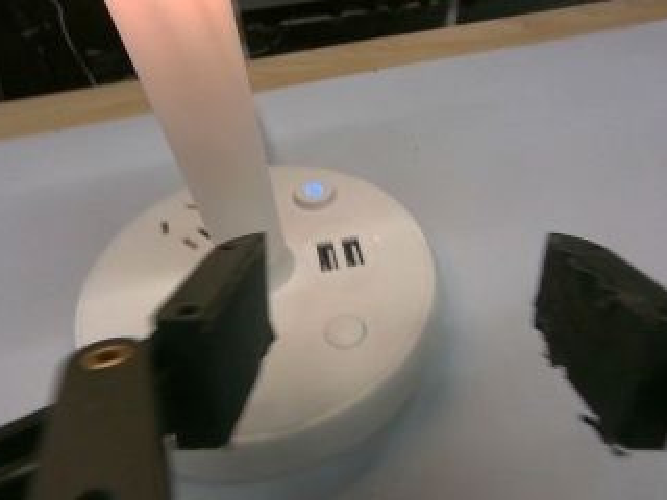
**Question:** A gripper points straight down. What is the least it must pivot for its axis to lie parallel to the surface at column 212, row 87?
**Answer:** about 2 degrees

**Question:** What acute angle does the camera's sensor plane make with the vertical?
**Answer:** about 46 degrees

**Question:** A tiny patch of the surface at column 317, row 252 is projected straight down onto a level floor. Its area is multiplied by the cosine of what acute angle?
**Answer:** about 2 degrees

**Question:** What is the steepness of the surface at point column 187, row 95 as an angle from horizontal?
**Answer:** about 90 degrees

